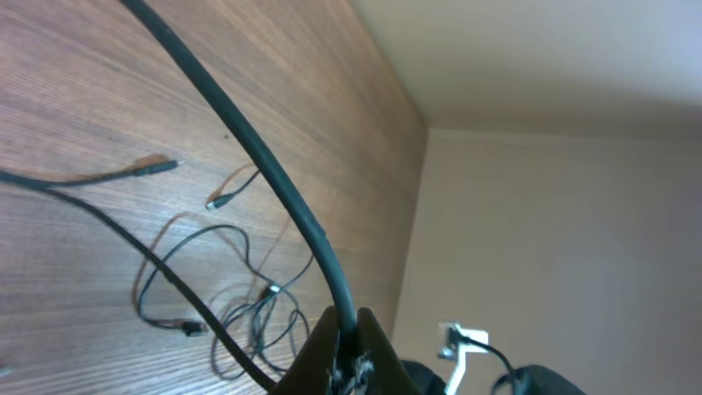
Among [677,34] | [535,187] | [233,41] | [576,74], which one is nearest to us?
[233,41]

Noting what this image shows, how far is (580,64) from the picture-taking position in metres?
0.612

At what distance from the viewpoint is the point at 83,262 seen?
266 millimetres

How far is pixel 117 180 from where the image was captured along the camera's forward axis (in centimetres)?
28.1

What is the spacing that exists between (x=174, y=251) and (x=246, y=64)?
210 millimetres

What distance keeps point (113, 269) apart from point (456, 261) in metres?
0.807

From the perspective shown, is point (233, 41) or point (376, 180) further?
point (376, 180)

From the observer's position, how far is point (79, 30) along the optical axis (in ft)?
0.807

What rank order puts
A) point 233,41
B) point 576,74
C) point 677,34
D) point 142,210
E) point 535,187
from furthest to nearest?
point 535,187 > point 576,74 > point 677,34 > point 233,41 > point 142,210

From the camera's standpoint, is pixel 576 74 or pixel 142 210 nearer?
pixel 142 210

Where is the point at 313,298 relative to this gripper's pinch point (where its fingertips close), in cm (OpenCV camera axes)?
(-6.1, 12.8, 47.7)

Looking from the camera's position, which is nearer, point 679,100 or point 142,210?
point 142,210

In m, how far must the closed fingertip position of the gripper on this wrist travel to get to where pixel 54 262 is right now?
0.261

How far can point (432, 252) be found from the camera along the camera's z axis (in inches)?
38.00

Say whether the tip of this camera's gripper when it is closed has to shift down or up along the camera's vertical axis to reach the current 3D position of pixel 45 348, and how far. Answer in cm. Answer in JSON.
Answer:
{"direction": "down", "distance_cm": 7.3}

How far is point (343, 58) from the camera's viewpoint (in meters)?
0.565

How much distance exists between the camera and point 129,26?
0.275 metres

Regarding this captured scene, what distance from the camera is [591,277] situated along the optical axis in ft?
2.628

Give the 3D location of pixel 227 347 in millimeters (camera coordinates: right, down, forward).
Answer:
(-144, 173, 412)

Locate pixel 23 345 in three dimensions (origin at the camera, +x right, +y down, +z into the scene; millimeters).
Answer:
(-223, 100, 240)

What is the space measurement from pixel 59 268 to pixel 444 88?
2.463 feet

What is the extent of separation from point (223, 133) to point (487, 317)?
777mm

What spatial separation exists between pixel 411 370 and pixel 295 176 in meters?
0.282

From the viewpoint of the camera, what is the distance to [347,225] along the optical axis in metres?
0.647

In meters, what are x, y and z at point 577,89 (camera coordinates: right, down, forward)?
(0.440, -0.212, 0.687)

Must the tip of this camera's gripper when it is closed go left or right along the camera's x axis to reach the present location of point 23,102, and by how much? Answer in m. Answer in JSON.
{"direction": "left", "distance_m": 0.208}

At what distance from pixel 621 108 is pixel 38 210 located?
0.915 m
